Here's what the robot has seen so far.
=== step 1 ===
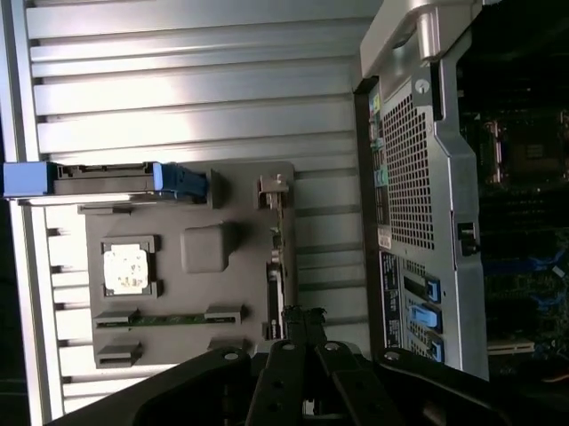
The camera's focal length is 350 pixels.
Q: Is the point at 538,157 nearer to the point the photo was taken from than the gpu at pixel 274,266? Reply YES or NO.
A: NO
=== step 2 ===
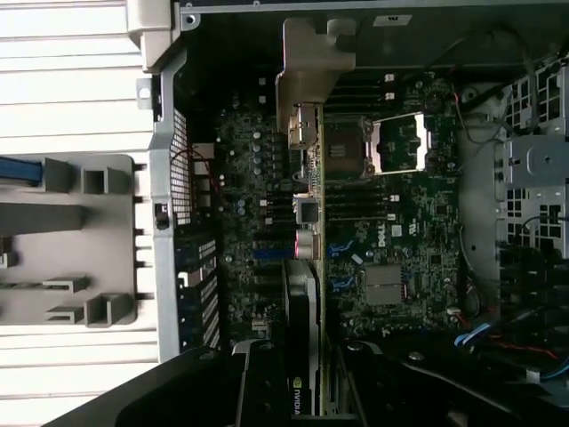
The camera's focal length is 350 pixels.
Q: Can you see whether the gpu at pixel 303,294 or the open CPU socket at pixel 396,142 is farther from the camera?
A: open CPU socket
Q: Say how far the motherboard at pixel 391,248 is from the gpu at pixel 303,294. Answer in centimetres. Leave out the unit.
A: 30.2
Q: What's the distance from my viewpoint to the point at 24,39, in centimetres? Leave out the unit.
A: 42.2
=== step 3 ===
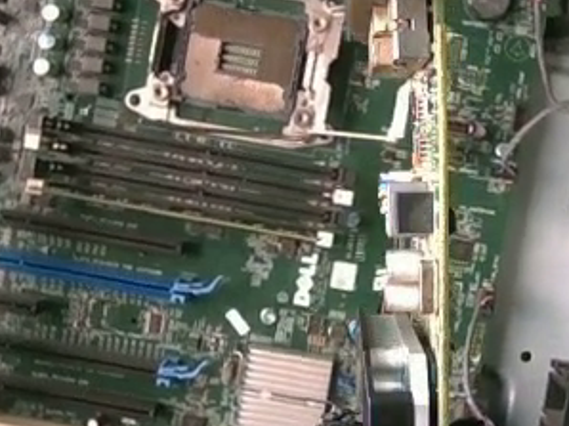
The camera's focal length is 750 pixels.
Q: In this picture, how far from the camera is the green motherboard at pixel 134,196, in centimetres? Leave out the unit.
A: 37.6
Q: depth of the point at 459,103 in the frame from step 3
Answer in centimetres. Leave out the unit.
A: 36.4
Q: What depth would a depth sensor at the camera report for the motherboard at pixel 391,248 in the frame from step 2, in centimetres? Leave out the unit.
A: 41.2
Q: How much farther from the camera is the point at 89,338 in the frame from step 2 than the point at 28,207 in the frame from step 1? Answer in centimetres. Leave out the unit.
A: 6.7
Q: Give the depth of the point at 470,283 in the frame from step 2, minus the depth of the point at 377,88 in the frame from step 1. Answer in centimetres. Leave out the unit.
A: 8.7
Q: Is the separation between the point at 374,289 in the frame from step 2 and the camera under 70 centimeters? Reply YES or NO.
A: YES
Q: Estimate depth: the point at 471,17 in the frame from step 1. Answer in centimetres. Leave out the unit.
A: 20.4
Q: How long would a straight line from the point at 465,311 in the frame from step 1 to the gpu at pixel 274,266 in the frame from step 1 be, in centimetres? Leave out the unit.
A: 15.0
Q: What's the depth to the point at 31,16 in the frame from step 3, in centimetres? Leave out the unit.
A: 38.2
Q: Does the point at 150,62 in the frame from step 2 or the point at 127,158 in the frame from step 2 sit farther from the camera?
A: point at 127,158 in the frame from step 2
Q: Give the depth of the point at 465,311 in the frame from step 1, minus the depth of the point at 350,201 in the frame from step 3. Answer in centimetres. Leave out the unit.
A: -14.6
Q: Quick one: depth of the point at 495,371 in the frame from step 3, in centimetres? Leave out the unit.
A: 37.6
